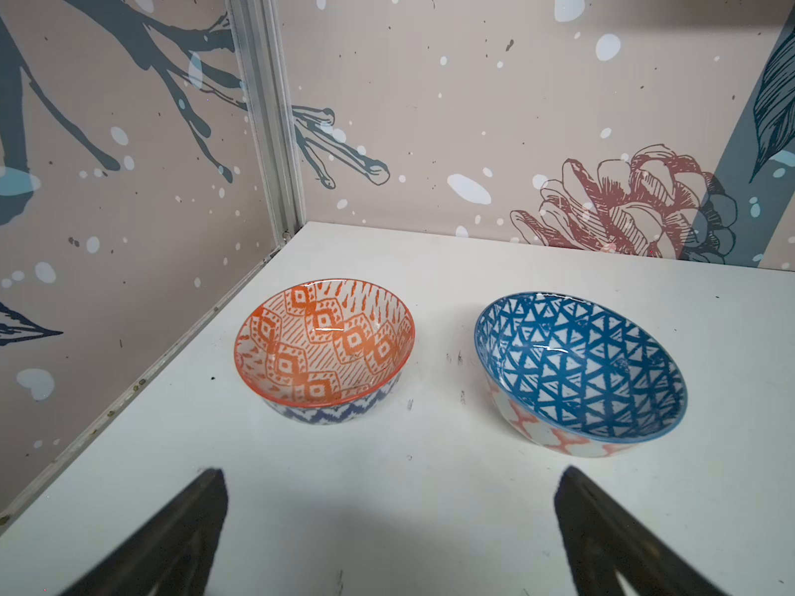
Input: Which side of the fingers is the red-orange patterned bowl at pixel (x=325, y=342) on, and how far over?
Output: Left: 4.8 cm
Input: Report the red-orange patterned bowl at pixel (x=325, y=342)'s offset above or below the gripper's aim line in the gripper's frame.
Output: Down: 6.8 cm
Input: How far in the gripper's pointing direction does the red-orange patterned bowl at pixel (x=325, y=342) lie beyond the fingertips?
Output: 16.4 cm
